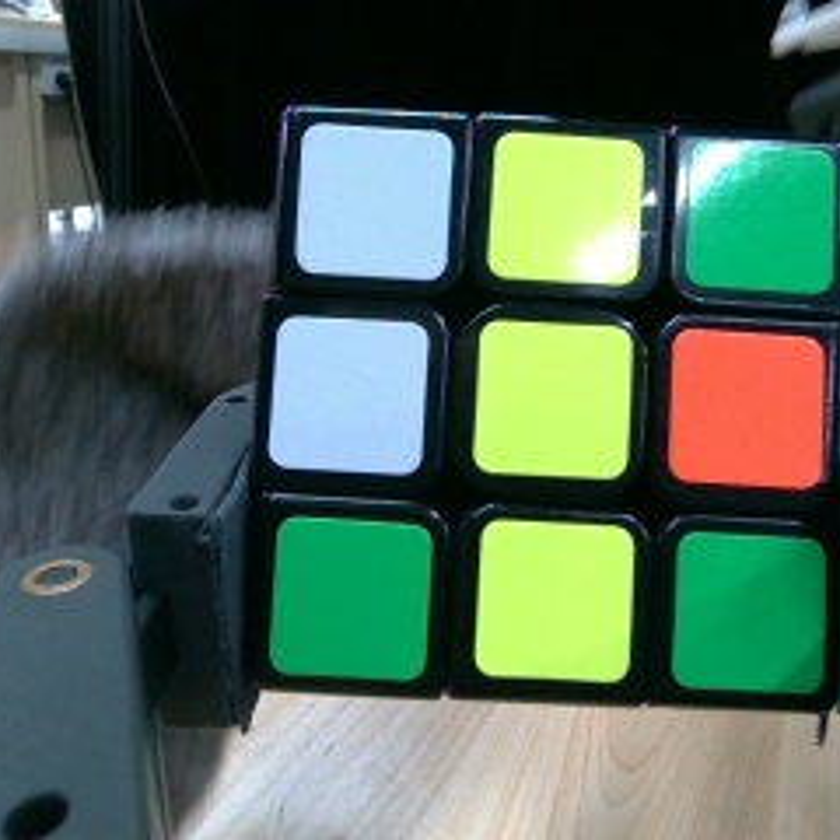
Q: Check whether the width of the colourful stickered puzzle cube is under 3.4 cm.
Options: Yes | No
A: No
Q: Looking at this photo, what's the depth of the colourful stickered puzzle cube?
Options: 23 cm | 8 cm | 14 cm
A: 8 cm
